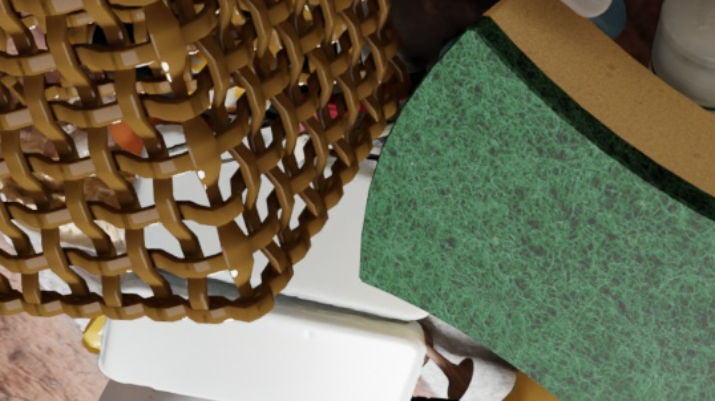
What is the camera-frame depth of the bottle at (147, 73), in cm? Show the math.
Edges: (89, 41), (339, 111)
Real span across the view ≈ 16.0 cm
Span in pixels = √((339 - 89)² + (111 - 41)²) = 260 px
Focal length ≈ 1220 px
Depth = focal length · real span / span in pixels = 1220 · 16.0 / 260 = 75.1 cm
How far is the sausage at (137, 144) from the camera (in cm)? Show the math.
Edges: (113, 139), (340, 112)
Real span across the view ≈ 14.9 cm
Span in pixels = √((340 - 113)² + (139 - 112)²) = 229 px
Depth = focal length · real span / span in pixels = 1220 · 14.9 / 229 = 79.4 cm
